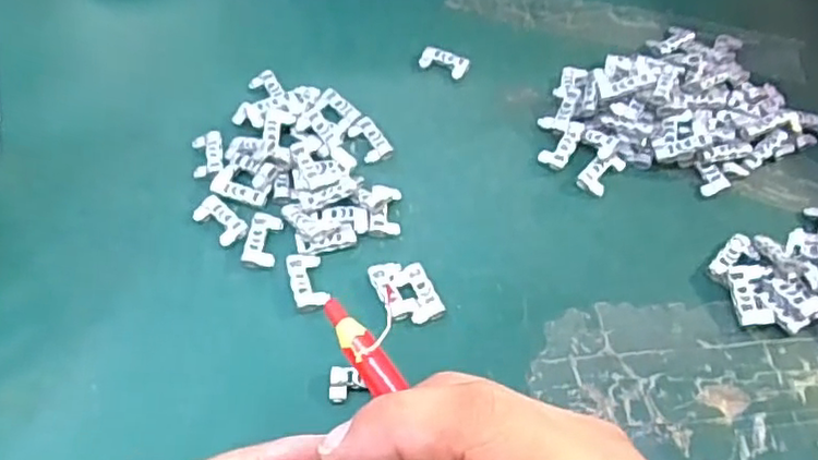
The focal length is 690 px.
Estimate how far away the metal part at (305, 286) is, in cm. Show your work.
Opposite edges: (299, 254), (313, 308)
True size ~ 2.7 cm
Size in the image = sqrt((313 - 299)**2 + (308 - 254)**2) = 56 px
Depth = focal length * true size / size in the image = 690 * 2.7 / 56 = 33.3 cm
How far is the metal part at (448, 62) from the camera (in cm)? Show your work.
Opposite edges: (420, 54), (468, 71)
True size ~ 3.2 cm
Size in the image = sqrt((468 - 420)**2 + (71 - 54)**2) = 51 px
Depth = focal length * true size / size in the image = 690 * 3.2 / 51 = 43.3 cm
